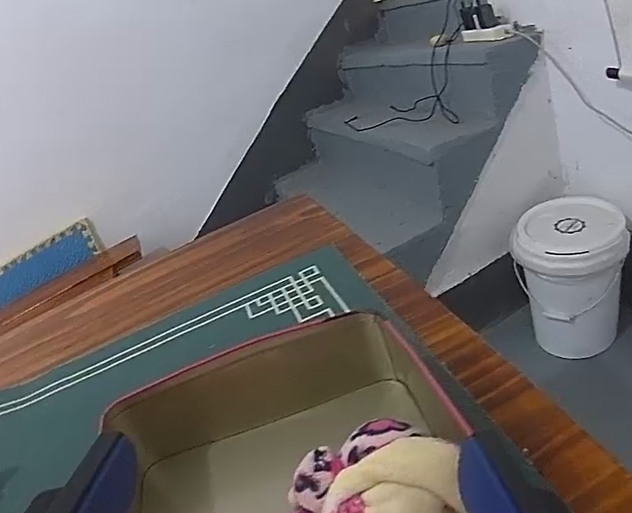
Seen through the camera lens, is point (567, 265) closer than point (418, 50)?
Yes

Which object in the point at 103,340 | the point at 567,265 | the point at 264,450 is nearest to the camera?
the point at 264,450

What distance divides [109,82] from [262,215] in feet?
4.621

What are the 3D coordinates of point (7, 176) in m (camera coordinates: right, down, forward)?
(-1.145, -0.320, 1.722)

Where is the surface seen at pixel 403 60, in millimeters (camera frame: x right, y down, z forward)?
(279, -621, 1581)

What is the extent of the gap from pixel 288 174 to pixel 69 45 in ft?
3.303

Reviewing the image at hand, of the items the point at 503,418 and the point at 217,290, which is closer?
the point at 503,418

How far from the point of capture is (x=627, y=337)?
1.268 m

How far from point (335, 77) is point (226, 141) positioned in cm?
51.6

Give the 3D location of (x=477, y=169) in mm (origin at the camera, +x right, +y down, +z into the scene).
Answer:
(424, -233, 1339)

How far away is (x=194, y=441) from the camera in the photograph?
312 mm

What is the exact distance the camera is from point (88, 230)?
187.5 cm

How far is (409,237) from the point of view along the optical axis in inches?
53.20

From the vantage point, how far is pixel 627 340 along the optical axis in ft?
4.125

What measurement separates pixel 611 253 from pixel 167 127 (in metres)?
1.555

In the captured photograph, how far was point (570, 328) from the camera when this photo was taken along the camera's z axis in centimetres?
124.9

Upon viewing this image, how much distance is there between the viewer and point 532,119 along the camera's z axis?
1.313m

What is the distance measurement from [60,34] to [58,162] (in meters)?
0.481

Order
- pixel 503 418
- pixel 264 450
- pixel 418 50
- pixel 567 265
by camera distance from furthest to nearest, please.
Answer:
pixel 418 50 > pixel 567 265 > pixel 264 450 > pixel 503 418

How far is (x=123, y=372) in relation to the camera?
44.3 centimetres

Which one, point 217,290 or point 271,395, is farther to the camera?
point 217,290

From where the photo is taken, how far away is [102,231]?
1.935m

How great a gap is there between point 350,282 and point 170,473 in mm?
221
